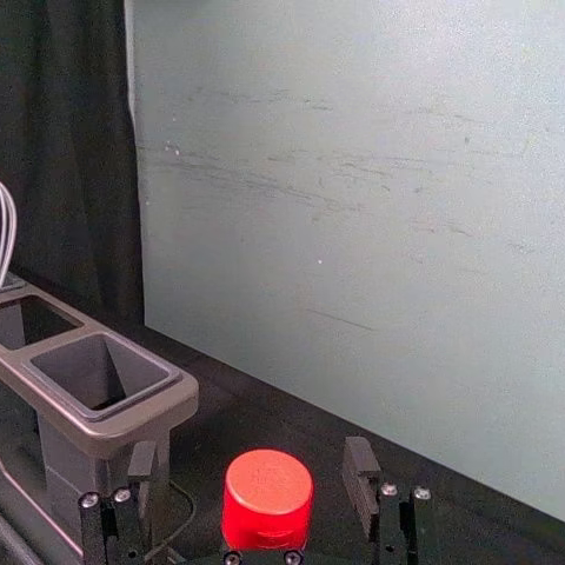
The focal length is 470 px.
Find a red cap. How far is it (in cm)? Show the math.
Position in the image: (267, 499)
Edge pixels: (223, 499), (312, 501)
Size in pixels = sqrt((312 - 223)**2 + (501 - 499)**2) = 89 px
Real size ~ 2.8 cm
Depth = focal length * real size / size in pixels = 470 * 2.8 / 89 = 14.8 cm
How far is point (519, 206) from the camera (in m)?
0.562
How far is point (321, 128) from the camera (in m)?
0.691
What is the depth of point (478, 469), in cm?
68.7
